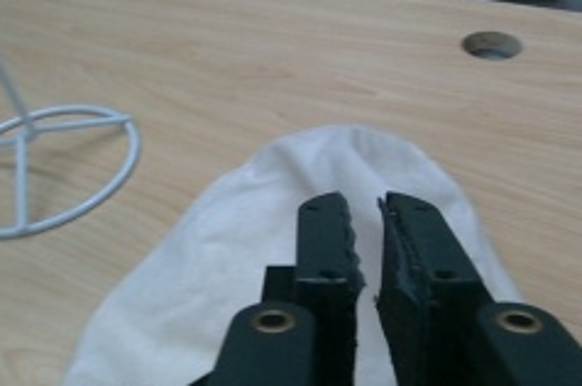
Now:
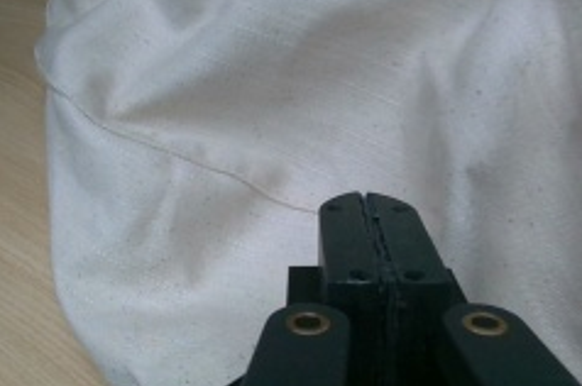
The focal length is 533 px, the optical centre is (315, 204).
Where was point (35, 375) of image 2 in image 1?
out of view
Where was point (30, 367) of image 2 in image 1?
out of view
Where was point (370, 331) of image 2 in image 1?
on the gripper
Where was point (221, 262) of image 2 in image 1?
out of view
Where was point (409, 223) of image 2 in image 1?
on the gripper
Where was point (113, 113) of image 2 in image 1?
out of view
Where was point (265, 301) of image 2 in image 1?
out of view
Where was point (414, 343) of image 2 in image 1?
on the gripper
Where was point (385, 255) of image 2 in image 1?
on the gripper
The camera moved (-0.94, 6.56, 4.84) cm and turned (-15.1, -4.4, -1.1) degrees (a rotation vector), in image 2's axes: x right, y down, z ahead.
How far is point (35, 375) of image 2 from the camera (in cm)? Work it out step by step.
Same point in image 1: out of view, so can't triangulate
Estimated depth ≈ 15.6 cm
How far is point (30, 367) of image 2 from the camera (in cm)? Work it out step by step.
Same point in image 1: out of view, so can't triangulate
Estimated depth ≈ 15.7 cm
